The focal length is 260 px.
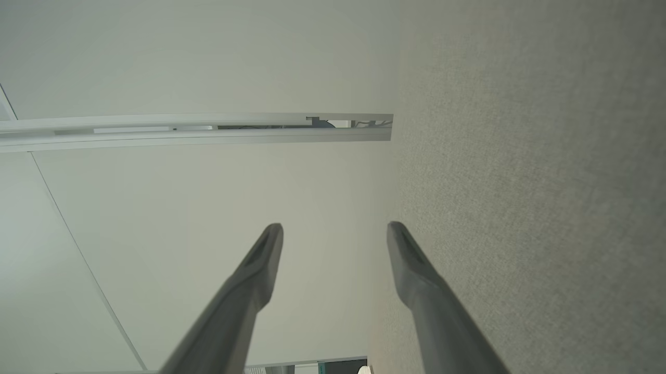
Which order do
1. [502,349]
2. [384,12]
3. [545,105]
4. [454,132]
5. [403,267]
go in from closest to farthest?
[403,267] < [545,105] < [502,349] < [454,132] < [384,12]

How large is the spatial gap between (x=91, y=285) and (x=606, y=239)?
43.36 inches

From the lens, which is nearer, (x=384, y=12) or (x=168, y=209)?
(x=384, y=12)

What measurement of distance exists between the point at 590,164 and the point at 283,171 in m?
0.660

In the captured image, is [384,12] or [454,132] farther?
[384,12]

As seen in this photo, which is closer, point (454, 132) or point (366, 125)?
point (454, 132)

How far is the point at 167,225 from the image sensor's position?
740mm

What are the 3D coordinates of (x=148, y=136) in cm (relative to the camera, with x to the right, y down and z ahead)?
(-46.7, -18.0, 64.1)

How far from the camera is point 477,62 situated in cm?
17.0

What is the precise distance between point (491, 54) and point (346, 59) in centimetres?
52.7

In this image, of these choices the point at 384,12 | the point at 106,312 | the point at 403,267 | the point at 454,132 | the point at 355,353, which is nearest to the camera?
the point at 403,267

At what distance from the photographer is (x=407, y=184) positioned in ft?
0.984

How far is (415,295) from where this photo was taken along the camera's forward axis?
0.077 m

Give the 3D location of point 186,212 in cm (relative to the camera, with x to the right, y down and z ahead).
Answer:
(-42.0, 1.4, 73.3)

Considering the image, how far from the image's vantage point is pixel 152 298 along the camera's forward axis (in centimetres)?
83.3

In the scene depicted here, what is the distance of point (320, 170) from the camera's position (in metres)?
0.717

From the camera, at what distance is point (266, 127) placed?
677 millimetres

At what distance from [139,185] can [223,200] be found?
0.222 metres

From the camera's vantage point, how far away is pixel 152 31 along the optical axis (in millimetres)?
556

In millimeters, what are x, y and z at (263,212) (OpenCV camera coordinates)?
(-204, 15, 755)

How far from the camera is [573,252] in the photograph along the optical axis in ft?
0.370

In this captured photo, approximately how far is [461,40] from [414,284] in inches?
7.87

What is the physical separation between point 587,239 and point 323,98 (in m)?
0.627
